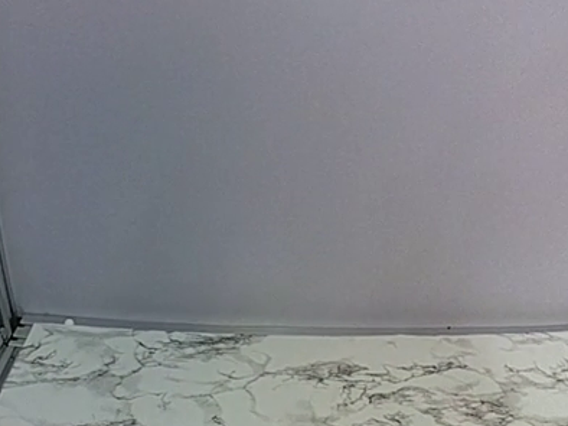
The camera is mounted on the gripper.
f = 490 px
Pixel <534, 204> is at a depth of 62.2 centimetres.
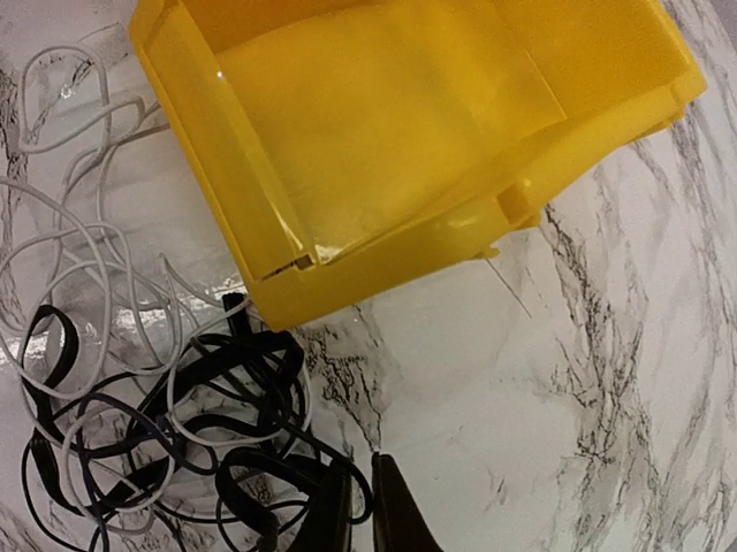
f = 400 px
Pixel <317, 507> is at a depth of 6.9 centimetres.
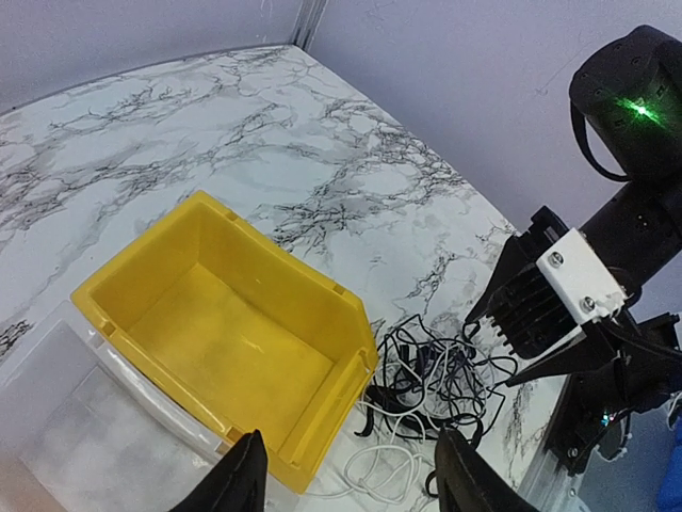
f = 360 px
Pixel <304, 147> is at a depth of 42.9 centimetres.
